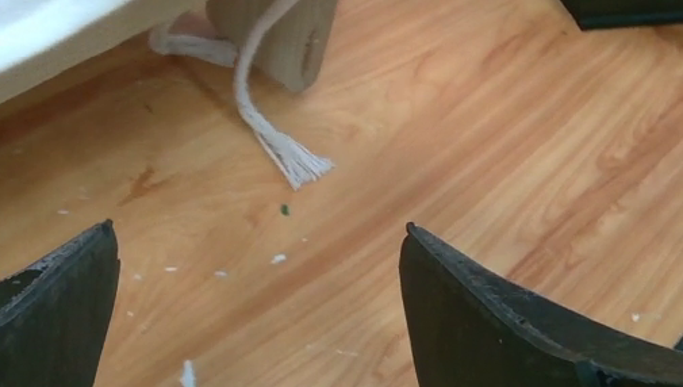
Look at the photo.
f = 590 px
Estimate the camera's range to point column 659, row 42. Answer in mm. 409 mm
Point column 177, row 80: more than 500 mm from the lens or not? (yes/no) no
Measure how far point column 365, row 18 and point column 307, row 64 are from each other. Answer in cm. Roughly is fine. 9 cm
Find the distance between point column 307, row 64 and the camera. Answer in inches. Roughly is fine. 11 in
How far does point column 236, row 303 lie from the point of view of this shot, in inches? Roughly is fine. 9 in
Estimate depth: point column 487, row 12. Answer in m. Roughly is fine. 0.39 m
